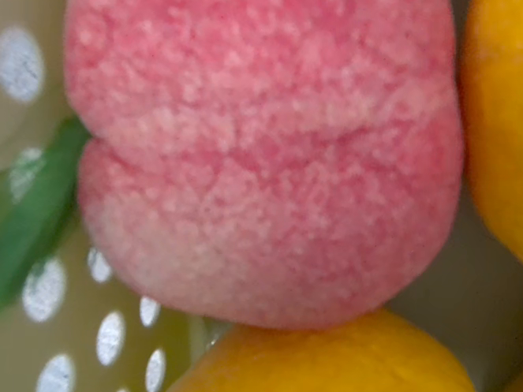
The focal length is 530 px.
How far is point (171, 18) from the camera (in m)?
0.07
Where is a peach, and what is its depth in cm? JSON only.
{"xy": [264, 36], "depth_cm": 6.4}
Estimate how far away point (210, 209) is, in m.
0.07
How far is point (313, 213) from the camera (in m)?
0.07
